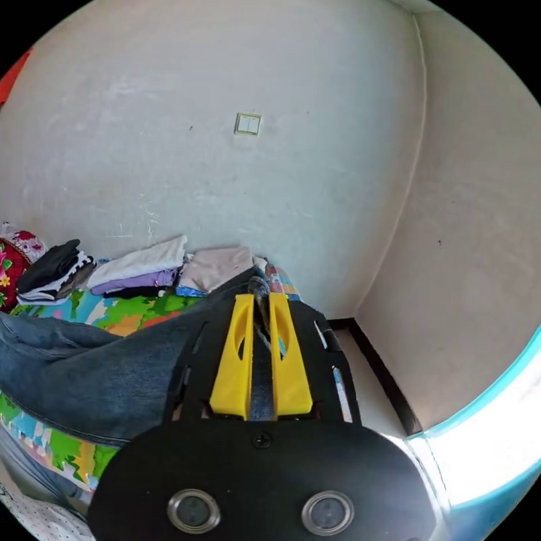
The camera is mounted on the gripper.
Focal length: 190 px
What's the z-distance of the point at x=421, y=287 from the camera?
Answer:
Around 1.003 m.
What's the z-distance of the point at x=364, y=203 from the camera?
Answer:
Around 1.073 m.
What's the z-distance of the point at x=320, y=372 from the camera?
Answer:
Around 0.066 m.
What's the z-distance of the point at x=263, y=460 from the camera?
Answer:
Around 0.033 m.
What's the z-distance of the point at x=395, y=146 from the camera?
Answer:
Around 0.910 m.
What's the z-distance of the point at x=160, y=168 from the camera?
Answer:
Around 0.758 m.
